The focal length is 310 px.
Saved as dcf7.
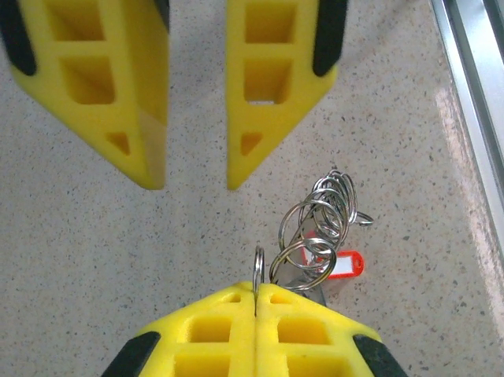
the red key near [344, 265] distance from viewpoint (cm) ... 26
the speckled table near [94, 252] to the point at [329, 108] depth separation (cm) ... 6
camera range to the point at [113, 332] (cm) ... 33
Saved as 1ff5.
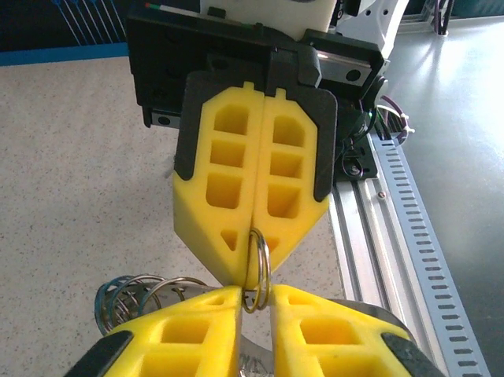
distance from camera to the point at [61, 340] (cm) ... 35
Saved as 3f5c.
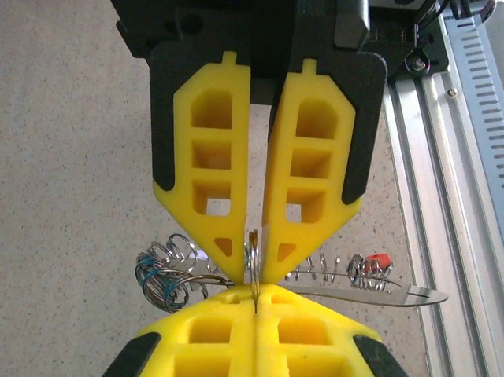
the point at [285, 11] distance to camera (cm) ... 8
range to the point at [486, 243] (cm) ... 31
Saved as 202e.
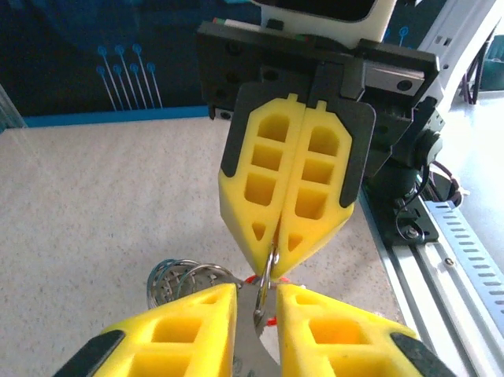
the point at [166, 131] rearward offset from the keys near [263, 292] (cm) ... 51
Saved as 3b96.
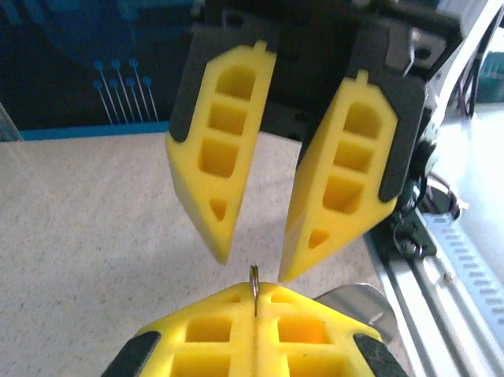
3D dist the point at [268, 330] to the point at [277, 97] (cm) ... 10
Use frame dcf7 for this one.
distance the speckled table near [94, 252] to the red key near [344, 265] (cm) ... 28
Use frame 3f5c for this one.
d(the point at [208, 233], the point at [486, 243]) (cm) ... 34
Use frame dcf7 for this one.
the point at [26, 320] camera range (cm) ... 37
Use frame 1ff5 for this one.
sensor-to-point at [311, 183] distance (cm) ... 10
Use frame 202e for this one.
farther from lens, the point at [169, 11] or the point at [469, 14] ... point at [169, 11]
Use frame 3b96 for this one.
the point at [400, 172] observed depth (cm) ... 9
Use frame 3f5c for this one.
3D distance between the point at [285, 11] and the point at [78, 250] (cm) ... 44
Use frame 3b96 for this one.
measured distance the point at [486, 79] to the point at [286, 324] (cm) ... 78
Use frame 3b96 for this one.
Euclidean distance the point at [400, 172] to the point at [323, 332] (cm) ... 5
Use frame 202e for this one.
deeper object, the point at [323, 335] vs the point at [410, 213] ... point at [410, 213]
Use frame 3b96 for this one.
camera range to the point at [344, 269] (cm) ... 37
